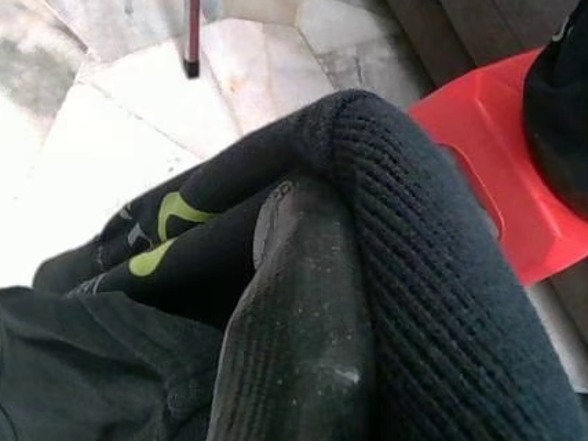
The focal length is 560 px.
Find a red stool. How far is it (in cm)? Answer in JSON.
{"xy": [470, 116], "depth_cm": 70.6}
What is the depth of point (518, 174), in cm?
69.2
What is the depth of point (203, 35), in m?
1.04
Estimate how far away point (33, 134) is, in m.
0.82
